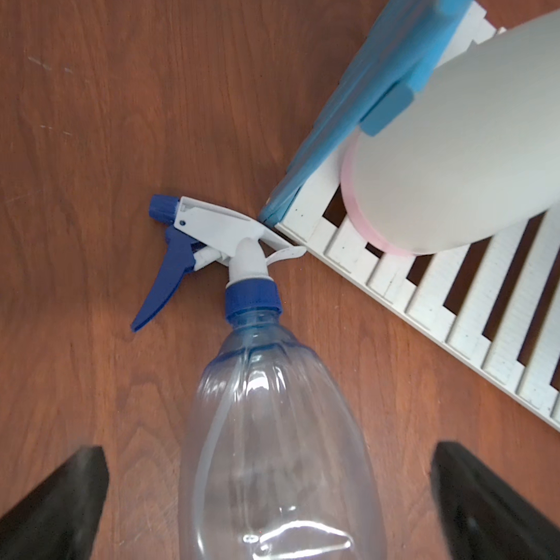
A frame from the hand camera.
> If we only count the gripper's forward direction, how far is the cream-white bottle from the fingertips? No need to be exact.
The approach-axis offset between the TCP and the cream-white bottle is 6 centimetres.
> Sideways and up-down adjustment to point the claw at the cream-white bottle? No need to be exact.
Centering the claw on the cream-white bottle means moving it 9 centimetres to the right and 8 centimetres up.
